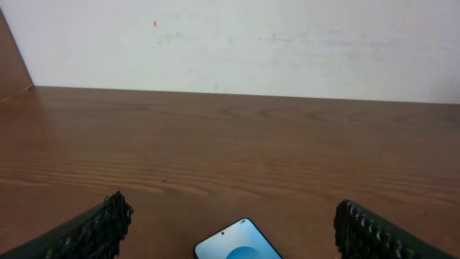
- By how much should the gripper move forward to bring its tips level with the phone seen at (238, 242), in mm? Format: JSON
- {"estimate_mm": 102}
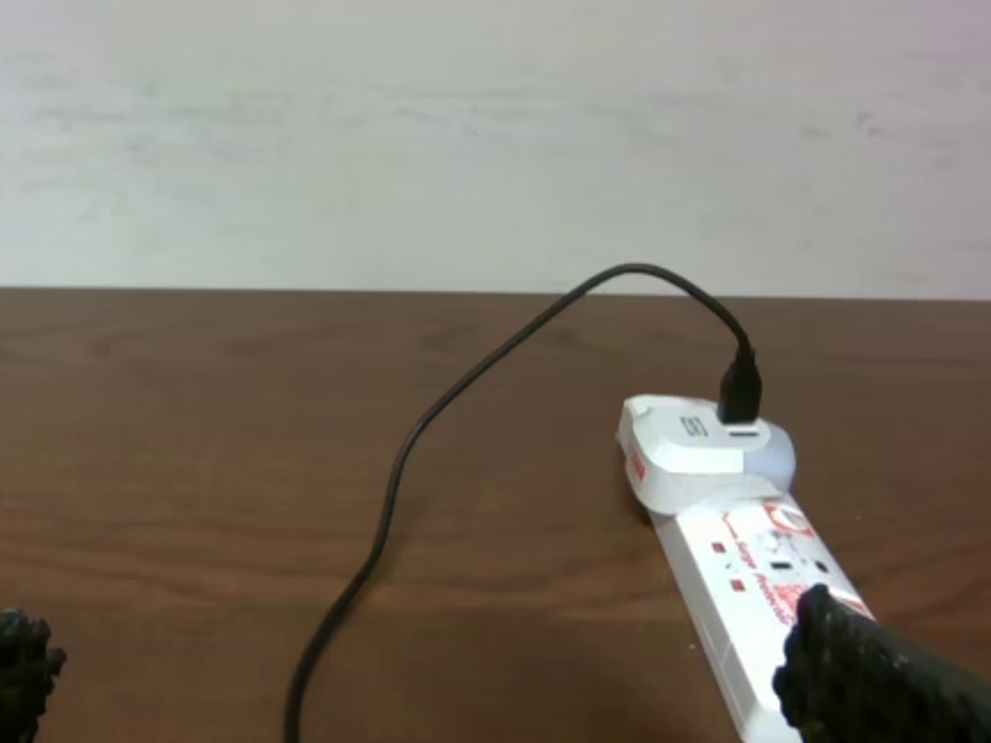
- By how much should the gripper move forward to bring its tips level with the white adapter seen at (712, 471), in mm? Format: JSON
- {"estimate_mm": 202}
